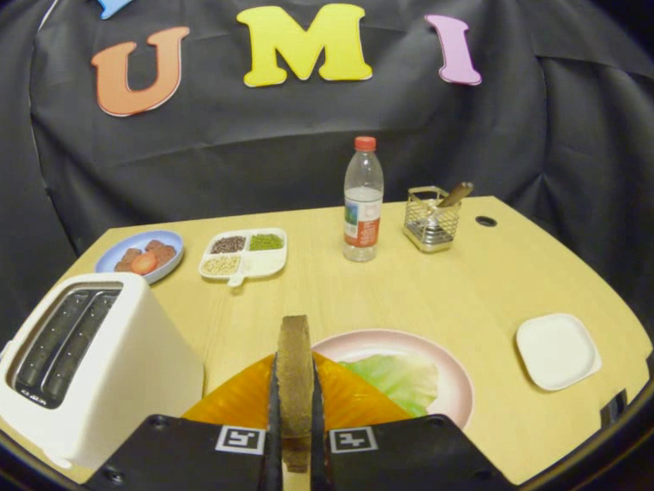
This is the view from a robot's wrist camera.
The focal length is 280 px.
how far between the wooden table at [416, 290] and the point at [217, 221]
50.8cm

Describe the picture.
A gripper holds what looks like a slice of bread over a light wooden table set with a toaster, plates of food, a bottle and a wire basket, with colourful letters on a black cloth behind.

Which is nearest the camera out of the pink plate at [454, 379] and the wooden table at [416, 290]?
the pink plate

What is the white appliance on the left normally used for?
Toasting bread

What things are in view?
A toaster, a plastic bottle with a red cap, a wire basket, a divided dish, several plates, some food, a gripper holding a slice of bread, and colourful letters on a black backdrop.

What distance separates the point at [203, 62] from the camera?
52.0cm

